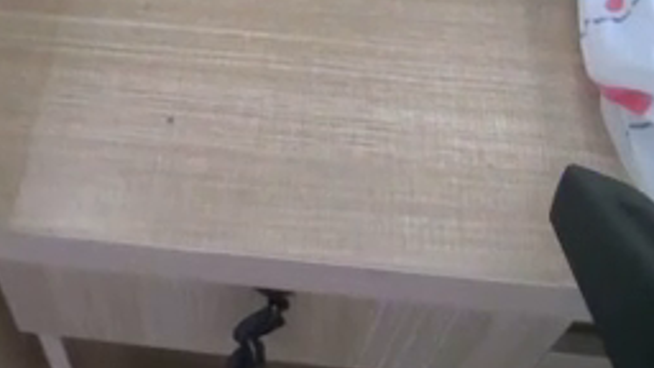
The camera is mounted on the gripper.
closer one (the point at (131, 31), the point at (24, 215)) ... point at (24, 215)
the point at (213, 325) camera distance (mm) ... 404
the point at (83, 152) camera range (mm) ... 347
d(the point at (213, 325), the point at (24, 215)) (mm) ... 119
